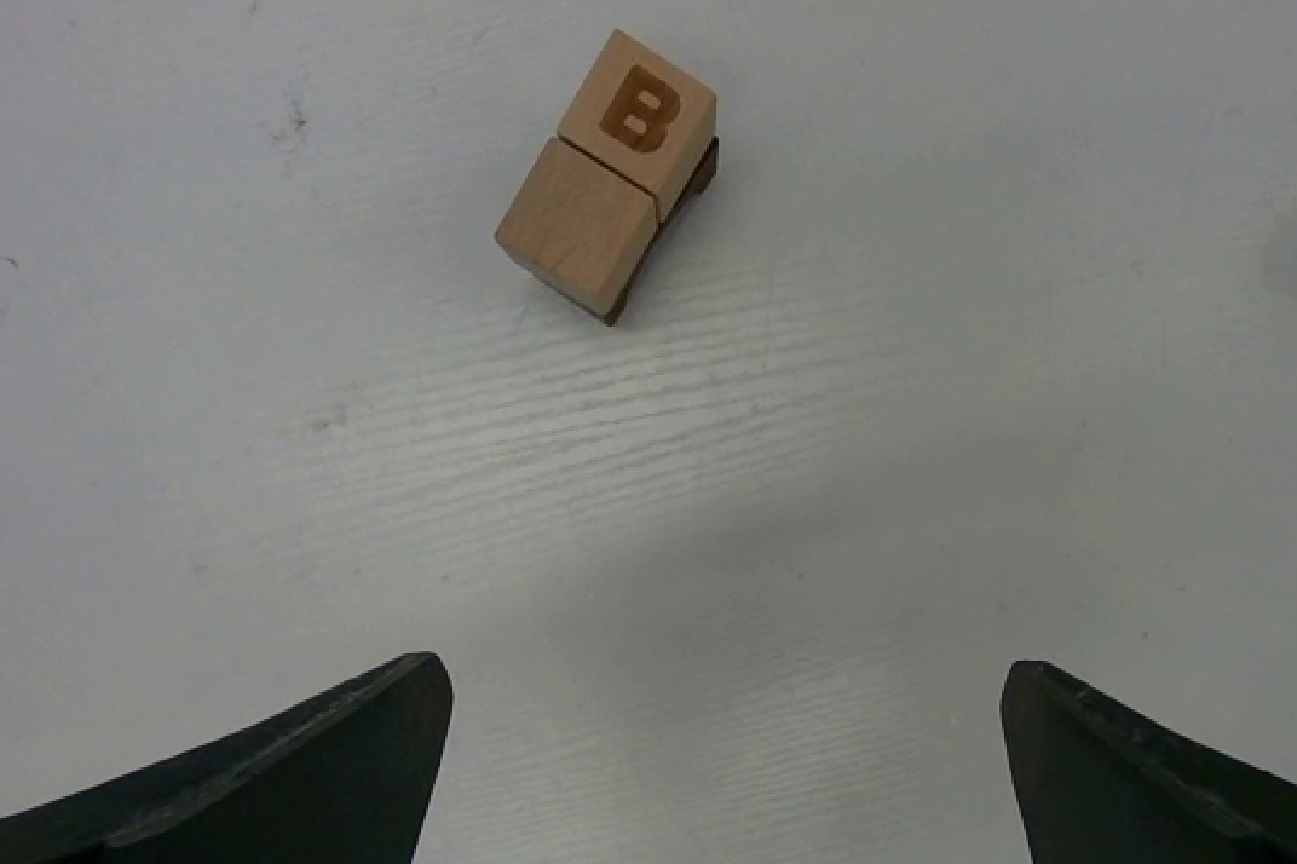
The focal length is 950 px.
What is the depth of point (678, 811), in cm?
31.2
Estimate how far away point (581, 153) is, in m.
0.234
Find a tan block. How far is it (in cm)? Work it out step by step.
Pixel: (642, 117)
Opposite edges: (613, 169), (676, 69)
Size in the image = sqrt((676 - 613)**2 + (169 - 69)**2) = 118 px
Real size ~ 2.9 cm
Distance from the camera = focal length * real size / size in the image = 950 * 2.9 / 118 = 23.3 cm
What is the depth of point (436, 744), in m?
0.148
